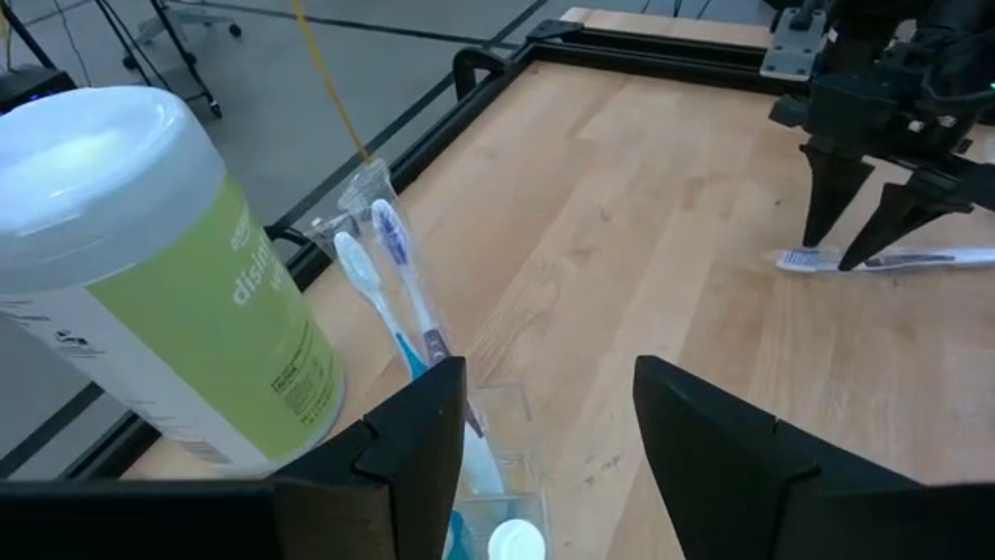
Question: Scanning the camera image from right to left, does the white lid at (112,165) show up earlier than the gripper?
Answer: no

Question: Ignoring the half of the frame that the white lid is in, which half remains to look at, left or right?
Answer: right

